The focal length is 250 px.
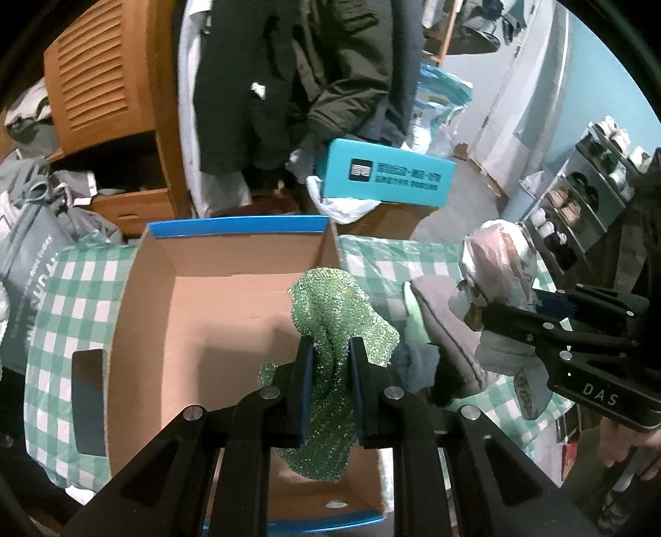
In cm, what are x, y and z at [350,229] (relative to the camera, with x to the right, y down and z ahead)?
(5.9, -13.3, 67.3)

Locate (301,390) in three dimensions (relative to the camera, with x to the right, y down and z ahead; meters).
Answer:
(-0.009, 0.038, 0.078)

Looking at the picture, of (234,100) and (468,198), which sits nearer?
(234,100)

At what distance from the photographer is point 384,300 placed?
0.367 metres

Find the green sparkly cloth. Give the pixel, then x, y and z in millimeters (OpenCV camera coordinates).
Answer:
(330, 326), at (1, 23, 119)

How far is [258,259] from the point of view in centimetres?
32.6

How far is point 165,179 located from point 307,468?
0.792 meters

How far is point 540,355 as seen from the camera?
97 mm

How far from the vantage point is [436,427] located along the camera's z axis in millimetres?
63

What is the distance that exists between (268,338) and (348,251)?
0.176m

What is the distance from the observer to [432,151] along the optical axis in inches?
22.30

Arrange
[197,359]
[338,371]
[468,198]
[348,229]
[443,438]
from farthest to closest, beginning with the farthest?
[468,198] → [348,229] → [197,359] → [338,371] → [443,438]

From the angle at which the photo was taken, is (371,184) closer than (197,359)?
No

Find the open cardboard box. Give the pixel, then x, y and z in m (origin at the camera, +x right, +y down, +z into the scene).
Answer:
(215, 313), at (-0.152, 0.047, 0.313)

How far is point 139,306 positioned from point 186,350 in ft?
0.284

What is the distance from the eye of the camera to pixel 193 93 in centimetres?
36.7

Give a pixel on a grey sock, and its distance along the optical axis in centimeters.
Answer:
(446, 330), 32.8 centimeters

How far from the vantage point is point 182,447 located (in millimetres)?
48

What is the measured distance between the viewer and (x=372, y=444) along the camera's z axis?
63mm

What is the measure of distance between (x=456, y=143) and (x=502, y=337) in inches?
77.79
